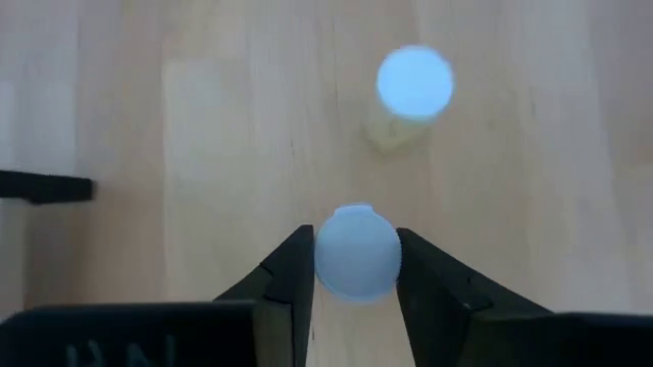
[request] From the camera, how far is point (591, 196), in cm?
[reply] about 17.0 centimetres
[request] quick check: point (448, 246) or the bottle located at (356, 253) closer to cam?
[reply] the bottle located at (356, 253)
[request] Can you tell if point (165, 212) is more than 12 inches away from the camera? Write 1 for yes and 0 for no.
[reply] 0
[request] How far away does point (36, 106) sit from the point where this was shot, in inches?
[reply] about 7.0 inches
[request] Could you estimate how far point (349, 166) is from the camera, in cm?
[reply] about 17.3 centimetres
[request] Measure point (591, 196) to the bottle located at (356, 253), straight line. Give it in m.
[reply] about 0.150 metres
